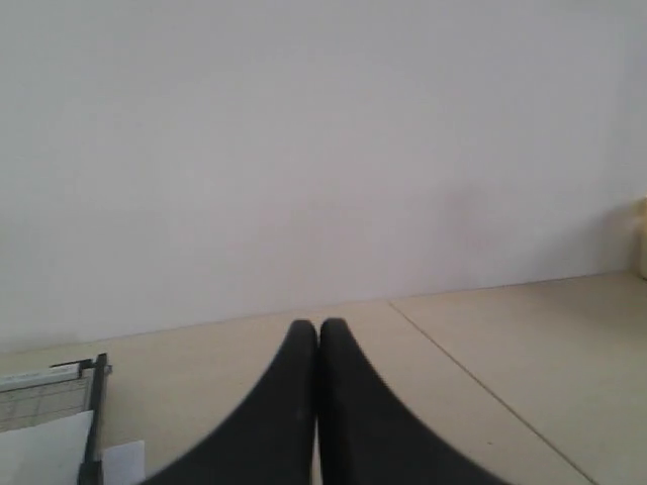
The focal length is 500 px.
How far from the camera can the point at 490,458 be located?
452mm

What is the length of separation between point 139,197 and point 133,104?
114 millimetres

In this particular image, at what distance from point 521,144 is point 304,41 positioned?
0.38m

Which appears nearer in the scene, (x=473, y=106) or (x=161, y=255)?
(x=161, y=255)

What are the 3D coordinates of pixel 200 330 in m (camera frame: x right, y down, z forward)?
(-0.161, 0.159, 0.683)

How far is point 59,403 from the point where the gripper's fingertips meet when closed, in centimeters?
44.8

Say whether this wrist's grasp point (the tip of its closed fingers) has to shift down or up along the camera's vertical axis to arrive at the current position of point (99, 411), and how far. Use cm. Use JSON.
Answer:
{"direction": "down", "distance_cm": 14.5}

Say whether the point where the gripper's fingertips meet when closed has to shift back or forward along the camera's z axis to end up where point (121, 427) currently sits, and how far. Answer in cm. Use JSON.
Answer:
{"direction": "forward", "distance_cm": 37.3}

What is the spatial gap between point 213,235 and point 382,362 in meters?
0.27

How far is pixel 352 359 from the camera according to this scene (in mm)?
96

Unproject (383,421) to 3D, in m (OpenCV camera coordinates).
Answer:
(0.010, 0.031, 0.076)

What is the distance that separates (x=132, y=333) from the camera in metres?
0.68

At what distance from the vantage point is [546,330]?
27.06 inches

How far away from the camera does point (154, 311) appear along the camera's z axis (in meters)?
0.68

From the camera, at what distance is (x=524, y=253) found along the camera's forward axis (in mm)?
839

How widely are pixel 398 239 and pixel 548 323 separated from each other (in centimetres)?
23.7

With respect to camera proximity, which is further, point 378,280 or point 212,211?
point 378,280

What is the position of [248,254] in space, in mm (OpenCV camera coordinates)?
(-98, 55, 695)

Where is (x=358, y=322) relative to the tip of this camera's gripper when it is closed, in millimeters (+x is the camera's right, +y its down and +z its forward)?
(56, 119, 584)

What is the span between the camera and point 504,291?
2.672 ft

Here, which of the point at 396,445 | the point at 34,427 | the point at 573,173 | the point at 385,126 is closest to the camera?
the point at 396,445

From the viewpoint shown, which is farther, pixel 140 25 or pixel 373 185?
pixel 373 185

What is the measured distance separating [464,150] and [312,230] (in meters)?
0.26

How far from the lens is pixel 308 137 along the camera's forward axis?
0.67 meters

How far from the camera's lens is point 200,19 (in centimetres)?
59.2

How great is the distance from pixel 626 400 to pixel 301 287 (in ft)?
1.36

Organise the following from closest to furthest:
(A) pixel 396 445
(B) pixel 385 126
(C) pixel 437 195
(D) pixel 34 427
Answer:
(A) pixel 396 445 → (D) pixel 34 427 → (B) pixel 385 126 → (C) pixel 437 195
